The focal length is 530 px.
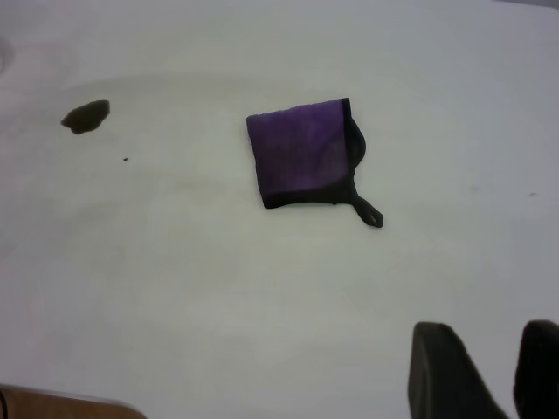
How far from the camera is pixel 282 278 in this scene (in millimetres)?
508

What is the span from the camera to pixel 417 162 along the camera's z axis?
0.576m

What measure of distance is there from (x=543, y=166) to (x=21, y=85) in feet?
1.936

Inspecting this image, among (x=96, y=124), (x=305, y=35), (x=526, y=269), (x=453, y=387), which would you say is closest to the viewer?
(x=453, y=387)

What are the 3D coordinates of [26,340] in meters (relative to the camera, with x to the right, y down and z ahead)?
(-0.220, 0.113, 0.476)

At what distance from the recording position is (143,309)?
19.34 inches

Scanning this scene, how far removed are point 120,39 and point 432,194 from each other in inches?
16.34

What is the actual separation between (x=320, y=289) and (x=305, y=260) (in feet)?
0.107

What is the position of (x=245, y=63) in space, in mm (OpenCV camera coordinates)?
(-35, -182, 643)

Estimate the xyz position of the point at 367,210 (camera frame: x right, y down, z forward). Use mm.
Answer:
(95, -3, 544)

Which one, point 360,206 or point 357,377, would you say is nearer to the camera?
point 357,377

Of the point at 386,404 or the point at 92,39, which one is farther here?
the point at 92,39

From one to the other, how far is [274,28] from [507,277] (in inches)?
15.84

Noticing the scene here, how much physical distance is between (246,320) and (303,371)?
0.223 ft

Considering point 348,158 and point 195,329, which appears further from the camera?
point 348,158

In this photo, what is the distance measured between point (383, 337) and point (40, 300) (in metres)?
0.316

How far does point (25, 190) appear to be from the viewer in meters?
0.551

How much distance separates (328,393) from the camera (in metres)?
0.457

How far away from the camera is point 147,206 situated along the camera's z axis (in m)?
0.544

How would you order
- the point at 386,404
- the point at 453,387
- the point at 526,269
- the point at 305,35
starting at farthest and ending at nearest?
the point at 305,35, the point at 526,269, the point at 386,404, the point at 453,387

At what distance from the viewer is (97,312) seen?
489 millimetres

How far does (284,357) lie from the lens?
472mm

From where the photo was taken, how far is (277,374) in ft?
1.524
